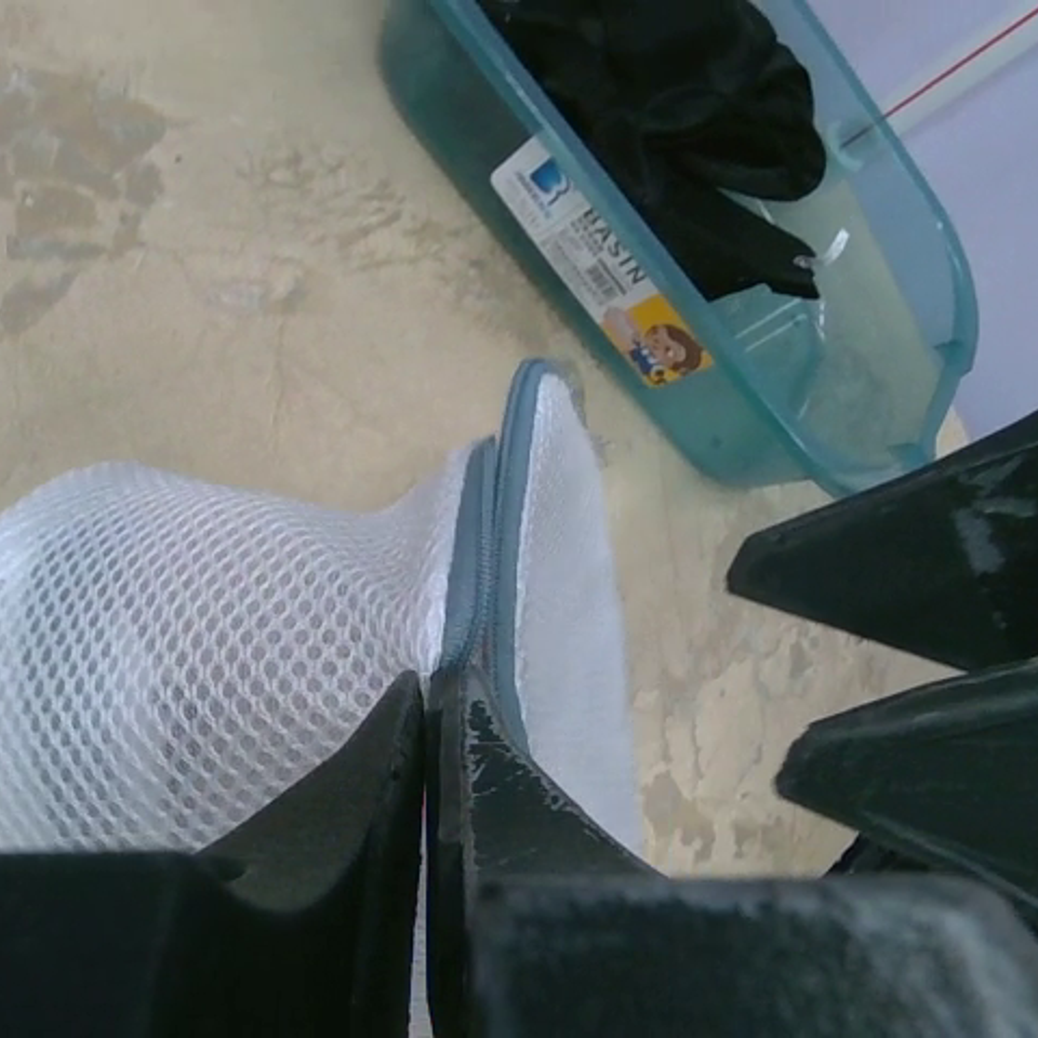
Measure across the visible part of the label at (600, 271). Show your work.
Actual size ≈ 12.4 cm
Endpoints: (509, 159), (685, 376)
Size in the image = sqrt((685 - 509)^2 + (376 - 159)^2) = 279 px
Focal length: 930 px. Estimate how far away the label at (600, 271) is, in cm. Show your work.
Depth = focal length * actual size / size in the image = 930 * 12.4 / 279 = 41.3 cm
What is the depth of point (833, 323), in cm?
56.5
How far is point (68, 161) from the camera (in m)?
0.338
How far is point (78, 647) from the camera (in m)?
0.179
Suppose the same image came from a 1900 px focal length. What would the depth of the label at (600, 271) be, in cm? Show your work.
Depth = focal length * actual size / size in the image = 1900 * 12.4 / 279 = 84.4 cm
